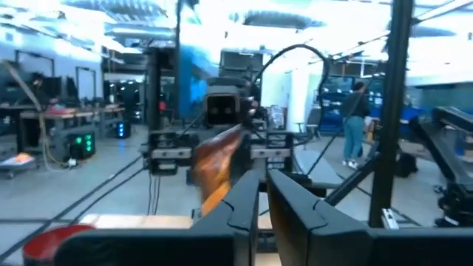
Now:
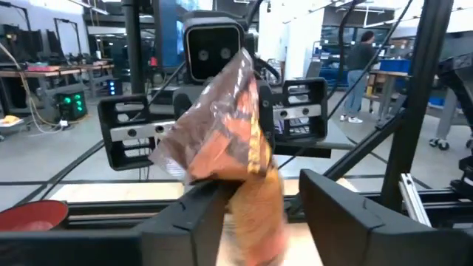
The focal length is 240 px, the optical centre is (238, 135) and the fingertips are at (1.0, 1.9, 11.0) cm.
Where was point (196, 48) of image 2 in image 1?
[210, 106]
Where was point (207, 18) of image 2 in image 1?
[218, 86]
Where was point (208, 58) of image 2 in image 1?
[218, 112]
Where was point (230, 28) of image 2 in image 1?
[232, 96]
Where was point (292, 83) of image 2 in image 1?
[271, 133]
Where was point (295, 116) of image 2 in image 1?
[270, 155]
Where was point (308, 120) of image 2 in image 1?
[284, 159]
